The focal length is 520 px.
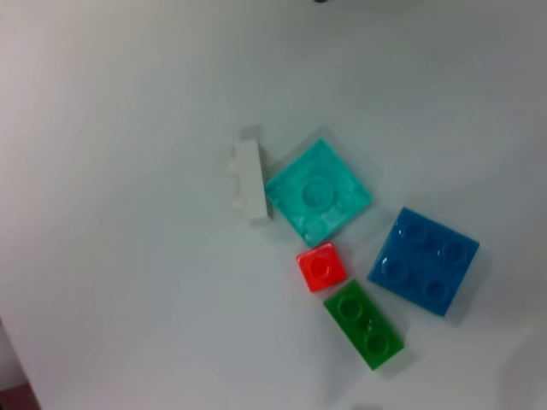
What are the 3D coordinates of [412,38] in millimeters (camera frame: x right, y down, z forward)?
(56, -71, 217)

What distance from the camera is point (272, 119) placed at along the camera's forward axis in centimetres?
22.0

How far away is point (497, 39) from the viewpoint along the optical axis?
21.3cm

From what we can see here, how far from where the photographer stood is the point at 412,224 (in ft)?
0.652

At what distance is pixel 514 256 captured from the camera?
0.203m

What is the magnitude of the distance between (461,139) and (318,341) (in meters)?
0.099

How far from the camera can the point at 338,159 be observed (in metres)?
0.206

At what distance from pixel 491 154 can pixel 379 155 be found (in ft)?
0.142

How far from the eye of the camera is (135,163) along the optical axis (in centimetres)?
22.4

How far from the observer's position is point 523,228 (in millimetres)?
203

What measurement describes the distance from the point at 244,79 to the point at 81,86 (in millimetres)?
73

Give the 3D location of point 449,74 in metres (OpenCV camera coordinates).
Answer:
(0.070, -0.055, 0.214)

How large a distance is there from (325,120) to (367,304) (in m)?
0.078

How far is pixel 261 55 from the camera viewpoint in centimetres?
22.3

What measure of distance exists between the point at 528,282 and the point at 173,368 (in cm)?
14.4

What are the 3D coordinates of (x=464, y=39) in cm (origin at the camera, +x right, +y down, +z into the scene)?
(7.6, -6.9, 21.5)

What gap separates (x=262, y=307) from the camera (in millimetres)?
211

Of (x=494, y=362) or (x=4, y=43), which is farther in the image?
(x=4, y=43)

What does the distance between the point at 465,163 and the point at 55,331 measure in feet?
0.599
